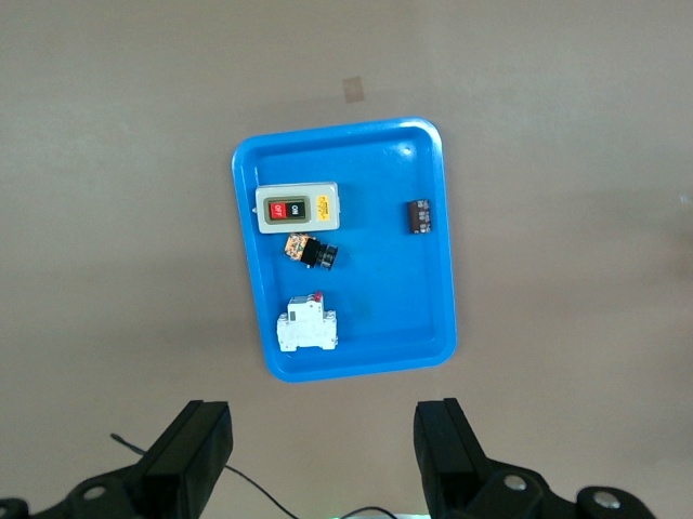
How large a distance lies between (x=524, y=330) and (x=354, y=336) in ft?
0.805

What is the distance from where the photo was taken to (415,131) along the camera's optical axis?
526mm

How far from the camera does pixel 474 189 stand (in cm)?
56.0

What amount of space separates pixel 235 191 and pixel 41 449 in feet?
1.648

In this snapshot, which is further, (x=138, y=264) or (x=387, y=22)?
(x=138, y=264)

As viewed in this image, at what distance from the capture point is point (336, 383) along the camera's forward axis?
615 millimetres

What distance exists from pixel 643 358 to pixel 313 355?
487mm

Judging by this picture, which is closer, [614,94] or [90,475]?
[614,94]

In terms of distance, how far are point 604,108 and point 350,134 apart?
33.5 cm

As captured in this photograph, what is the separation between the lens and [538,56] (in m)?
0.527

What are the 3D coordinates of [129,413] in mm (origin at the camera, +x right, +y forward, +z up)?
(-328, 620, -223)

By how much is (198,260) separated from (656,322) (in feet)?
2.165

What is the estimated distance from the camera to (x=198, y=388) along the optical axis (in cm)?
61.3

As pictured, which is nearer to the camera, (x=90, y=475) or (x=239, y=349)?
(x=239, y=349)

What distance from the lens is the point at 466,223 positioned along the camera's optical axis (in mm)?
569

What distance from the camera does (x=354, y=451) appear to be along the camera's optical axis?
639 millimetres

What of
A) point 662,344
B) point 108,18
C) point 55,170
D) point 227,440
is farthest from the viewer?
point 662,344

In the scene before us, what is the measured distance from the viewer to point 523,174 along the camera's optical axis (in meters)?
0.557

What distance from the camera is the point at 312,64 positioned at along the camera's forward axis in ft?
1.722

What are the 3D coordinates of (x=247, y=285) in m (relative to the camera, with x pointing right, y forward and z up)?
(-0.142, 0.583, -0.030)

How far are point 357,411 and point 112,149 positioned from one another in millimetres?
497

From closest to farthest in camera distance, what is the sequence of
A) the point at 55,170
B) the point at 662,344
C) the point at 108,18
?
1. the point at 108,18
2. the point at 55,170
3. the point at 662,344

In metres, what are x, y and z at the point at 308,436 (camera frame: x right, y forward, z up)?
(-0.063, 0.632, -0.261)
